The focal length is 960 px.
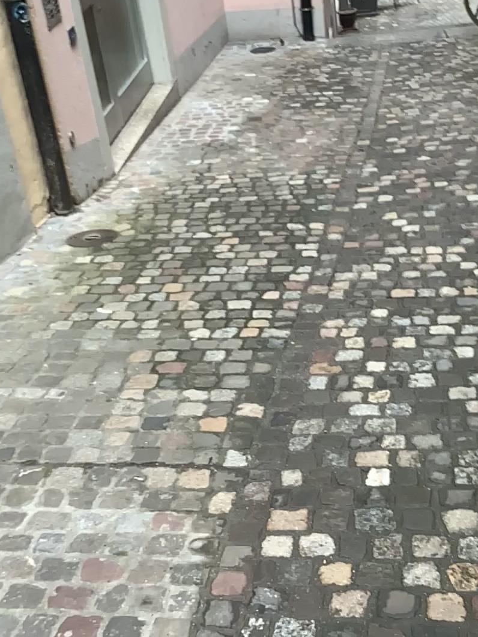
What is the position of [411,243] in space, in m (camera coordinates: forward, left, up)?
(4.38, -0.79, 0.35)

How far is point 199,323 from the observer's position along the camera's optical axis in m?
3.76

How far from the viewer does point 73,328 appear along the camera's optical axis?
3.81 metres

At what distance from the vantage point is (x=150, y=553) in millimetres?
2500

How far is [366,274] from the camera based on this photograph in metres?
4.10

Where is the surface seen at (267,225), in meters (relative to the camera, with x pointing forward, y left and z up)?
(4.81, -0.14, 0.47)

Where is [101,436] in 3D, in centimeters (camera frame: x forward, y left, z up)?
(304, 43, -37)

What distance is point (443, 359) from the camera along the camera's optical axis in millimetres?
3333

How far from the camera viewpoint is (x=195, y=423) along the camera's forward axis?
121 inches

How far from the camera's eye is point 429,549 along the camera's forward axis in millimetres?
2404

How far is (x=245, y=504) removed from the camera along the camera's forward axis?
267 centimetres

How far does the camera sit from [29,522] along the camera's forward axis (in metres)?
2.66
